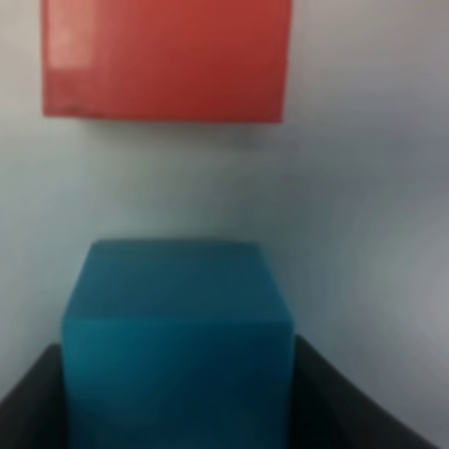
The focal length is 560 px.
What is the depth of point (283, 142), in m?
0.14
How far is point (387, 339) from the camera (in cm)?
14.8
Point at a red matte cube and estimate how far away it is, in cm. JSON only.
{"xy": [166, 58], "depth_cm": 9.6}
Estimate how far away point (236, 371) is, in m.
0.10
